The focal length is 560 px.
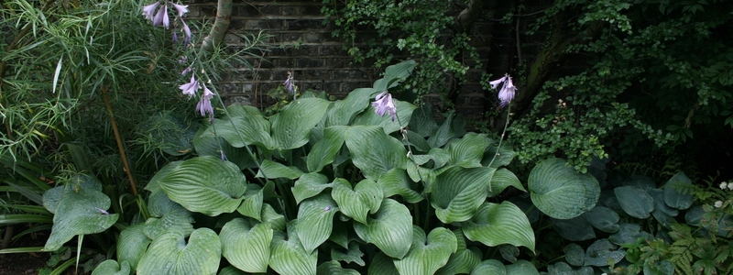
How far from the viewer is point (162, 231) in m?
2.35

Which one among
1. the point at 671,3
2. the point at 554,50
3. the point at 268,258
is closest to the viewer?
the point at 268,258

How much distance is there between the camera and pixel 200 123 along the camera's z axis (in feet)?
9.58

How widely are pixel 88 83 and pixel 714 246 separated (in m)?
2.73

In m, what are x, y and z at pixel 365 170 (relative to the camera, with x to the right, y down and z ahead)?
(-0.01, 0.15, 2.55)

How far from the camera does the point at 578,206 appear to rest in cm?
247

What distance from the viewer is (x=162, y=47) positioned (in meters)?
2.50

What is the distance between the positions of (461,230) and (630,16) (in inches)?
57.7

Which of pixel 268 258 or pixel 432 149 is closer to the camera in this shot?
pixel 268 258

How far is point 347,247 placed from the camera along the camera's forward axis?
2.30 metres

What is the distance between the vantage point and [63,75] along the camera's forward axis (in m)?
2.18

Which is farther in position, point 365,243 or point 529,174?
point 529,174

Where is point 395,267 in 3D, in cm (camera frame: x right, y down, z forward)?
(12, 54, 231)

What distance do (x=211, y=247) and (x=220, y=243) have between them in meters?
0.04

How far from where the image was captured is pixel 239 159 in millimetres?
2744

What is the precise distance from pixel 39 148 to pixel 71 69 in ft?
2.10

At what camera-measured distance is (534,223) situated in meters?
2.86

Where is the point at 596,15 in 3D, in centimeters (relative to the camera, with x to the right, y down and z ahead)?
(100, -53, 242)

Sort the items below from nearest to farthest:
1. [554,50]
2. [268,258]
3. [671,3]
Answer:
[268,258]
[671,3]
[554,50]

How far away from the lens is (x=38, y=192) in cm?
261

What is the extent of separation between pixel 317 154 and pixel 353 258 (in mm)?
559

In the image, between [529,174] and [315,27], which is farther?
[315,27]

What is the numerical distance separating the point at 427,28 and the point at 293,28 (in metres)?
0.99
